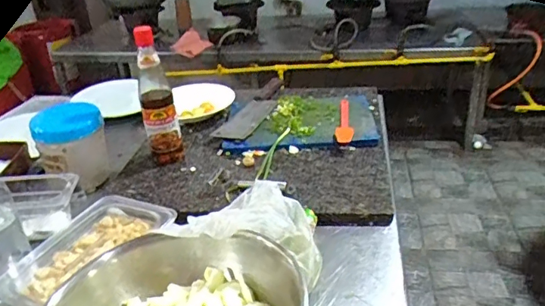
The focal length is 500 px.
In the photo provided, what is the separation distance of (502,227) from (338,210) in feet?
5.974

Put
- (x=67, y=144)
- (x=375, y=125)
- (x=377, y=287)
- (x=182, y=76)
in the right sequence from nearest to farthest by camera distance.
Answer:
(x=377, y=287)
(x=67, y=144)
(x=375, y=125)
(x=182, y=76)

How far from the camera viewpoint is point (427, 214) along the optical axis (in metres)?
2.511

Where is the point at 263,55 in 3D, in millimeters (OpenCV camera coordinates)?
(-51, -521, 2664)

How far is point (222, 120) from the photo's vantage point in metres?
1.236

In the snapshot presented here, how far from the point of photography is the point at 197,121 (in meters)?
1.207

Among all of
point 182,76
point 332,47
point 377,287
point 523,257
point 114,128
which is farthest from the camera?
point 182,76

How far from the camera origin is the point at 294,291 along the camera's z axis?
2.075 ft

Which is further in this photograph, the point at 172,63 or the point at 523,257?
the point at 172,63

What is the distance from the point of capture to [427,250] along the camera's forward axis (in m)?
2.253

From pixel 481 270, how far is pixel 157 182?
5.275ft

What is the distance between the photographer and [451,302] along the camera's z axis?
6.377 feet

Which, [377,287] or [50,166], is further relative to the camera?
[50,166]

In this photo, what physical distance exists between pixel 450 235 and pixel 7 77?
2207mm

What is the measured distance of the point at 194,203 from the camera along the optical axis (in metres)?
0.954

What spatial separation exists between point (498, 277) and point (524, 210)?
24.10 inches

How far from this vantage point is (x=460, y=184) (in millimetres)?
2790

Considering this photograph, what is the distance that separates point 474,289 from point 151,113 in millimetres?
1577

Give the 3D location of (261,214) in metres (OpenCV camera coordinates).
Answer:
(-0.015, 0.085, 0.685)

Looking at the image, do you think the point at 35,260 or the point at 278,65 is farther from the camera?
the point at 278,65

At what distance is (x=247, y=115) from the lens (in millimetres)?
1246

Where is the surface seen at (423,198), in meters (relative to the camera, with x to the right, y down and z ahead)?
(0.792, 0.240, 2.610)

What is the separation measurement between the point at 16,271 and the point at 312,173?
555 millimetres
